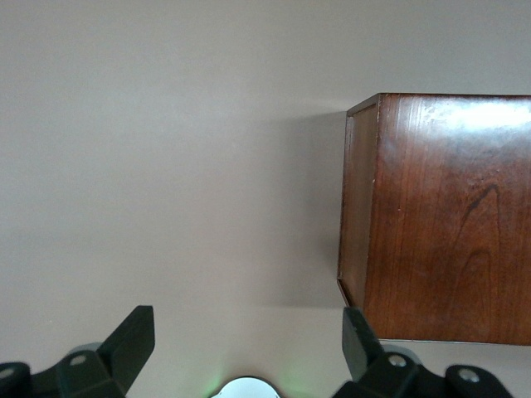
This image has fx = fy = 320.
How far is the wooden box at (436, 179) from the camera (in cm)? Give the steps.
True span ≈ 33.7 cm
Endpoints: (433, 339), (438, 94)
Span in the image = sqrt((438 - 433)^2 + (339 - 94)^2) = 245 px
Distance from the camera = focal length * true span / span in the image = 320 * 33.7 / 245 = 44.0 cm
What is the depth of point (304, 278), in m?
0.672
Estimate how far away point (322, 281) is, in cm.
67.2
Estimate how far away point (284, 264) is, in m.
0.670
